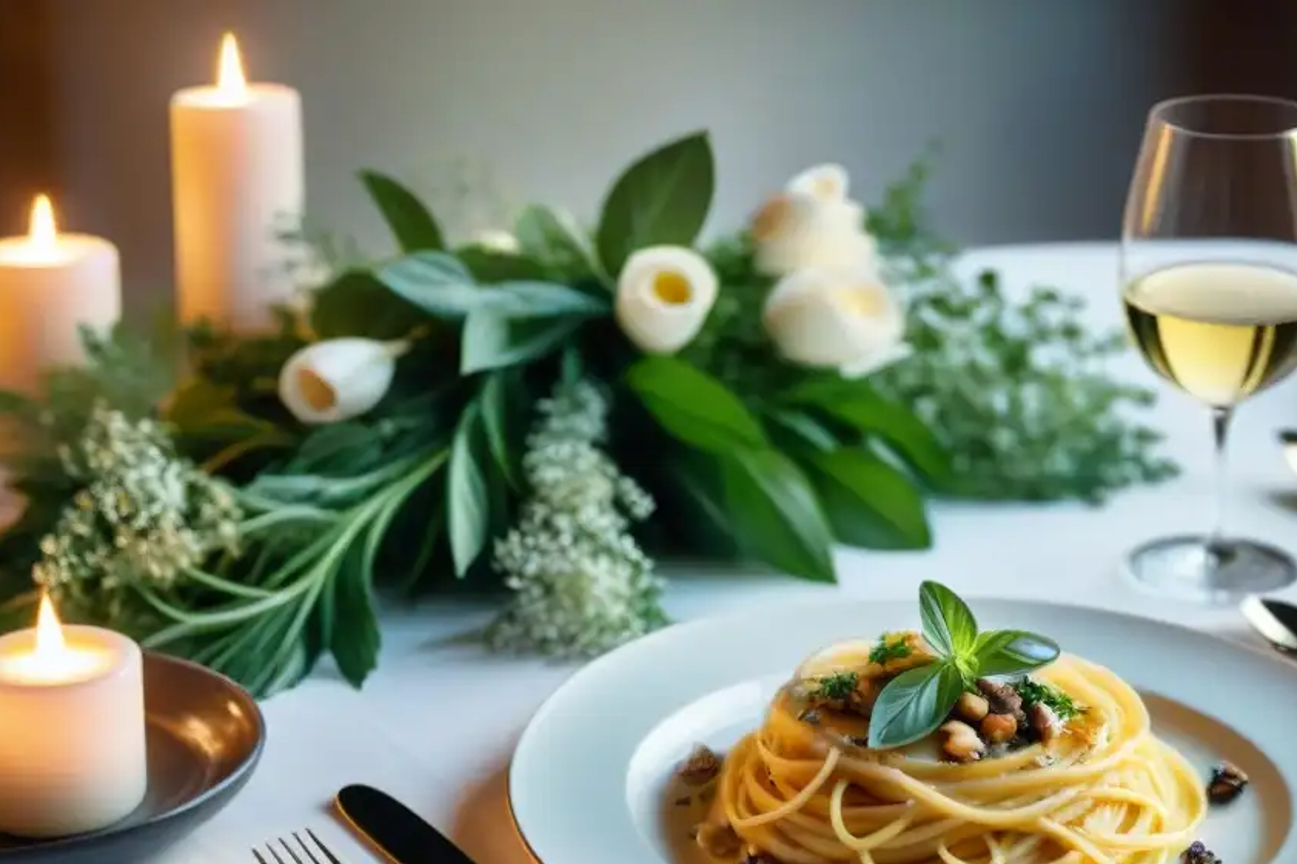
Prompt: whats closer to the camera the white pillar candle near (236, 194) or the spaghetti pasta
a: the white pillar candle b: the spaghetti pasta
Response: b

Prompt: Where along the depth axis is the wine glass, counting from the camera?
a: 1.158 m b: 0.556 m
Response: a

